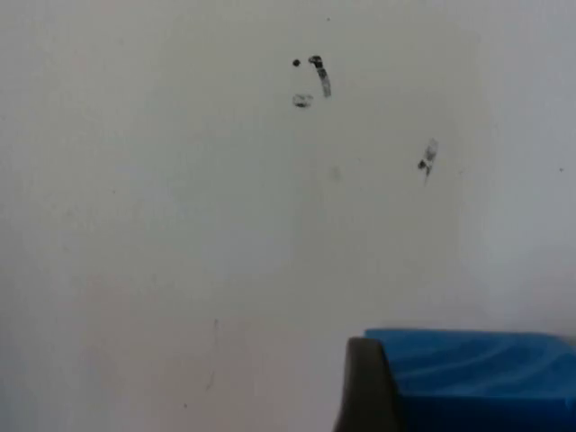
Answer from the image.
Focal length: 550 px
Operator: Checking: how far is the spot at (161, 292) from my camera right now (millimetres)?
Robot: Estimated at 157 millimeters.
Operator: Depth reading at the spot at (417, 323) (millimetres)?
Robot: Looks like 150 millimeters.
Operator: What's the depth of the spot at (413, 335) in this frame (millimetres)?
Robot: It's roughly 147 millimeters from the lens.
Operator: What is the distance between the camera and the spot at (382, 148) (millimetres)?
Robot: Around 149 millimeters.
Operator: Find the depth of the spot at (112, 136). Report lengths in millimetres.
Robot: 156 millimeters from the camera.
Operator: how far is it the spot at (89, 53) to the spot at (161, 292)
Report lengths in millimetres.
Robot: That's roughly 70 millimeters.
